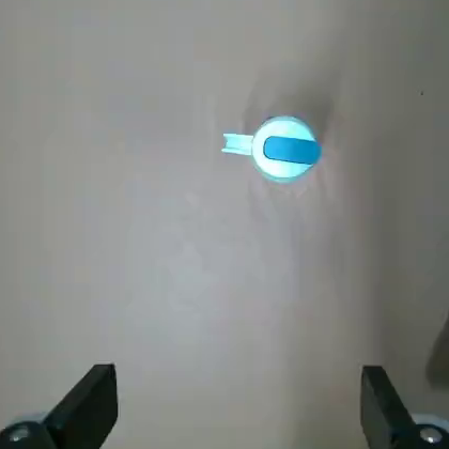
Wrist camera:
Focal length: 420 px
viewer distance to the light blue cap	0.388 m
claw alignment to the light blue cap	0.024 m right, then 0.103 m up
